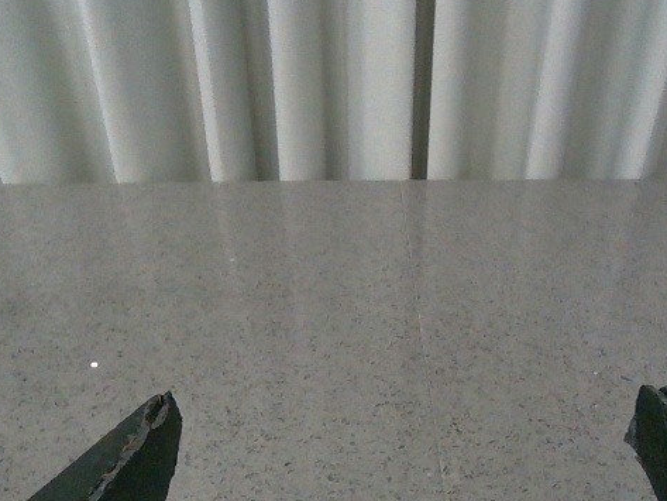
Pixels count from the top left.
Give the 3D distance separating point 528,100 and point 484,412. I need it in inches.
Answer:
approximately 17.8 inches
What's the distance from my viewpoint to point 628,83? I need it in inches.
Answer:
approximately 25.7 inches
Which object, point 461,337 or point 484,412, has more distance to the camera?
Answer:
point 461,337
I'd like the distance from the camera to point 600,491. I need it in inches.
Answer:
approximately 10.8 inches
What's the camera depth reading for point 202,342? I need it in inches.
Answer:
approximately 15.6 inches
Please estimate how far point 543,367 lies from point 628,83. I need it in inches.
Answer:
approximately 17.5 inches
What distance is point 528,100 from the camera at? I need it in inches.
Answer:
approximately 26.0 inches
